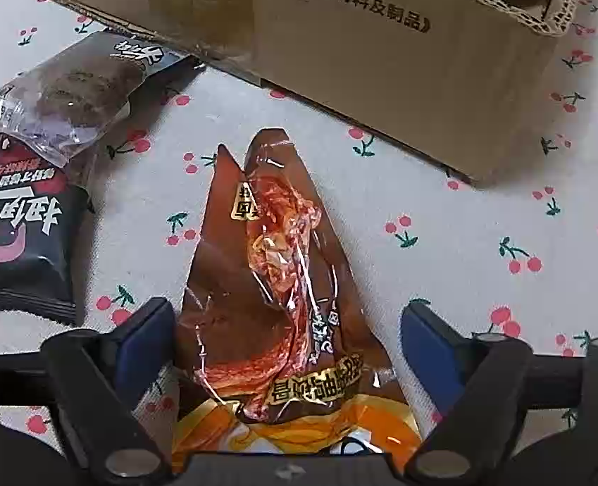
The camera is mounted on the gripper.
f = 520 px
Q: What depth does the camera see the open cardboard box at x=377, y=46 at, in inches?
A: 6.1 inches
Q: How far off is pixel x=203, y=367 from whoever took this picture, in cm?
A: 12.9 centimeters
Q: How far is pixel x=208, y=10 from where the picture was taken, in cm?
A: 18.1 centimeters
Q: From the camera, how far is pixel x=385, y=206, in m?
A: 0.186 meters
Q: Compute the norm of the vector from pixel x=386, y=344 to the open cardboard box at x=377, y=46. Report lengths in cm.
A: 9.4 centimeters
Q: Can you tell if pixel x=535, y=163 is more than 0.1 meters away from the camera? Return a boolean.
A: true
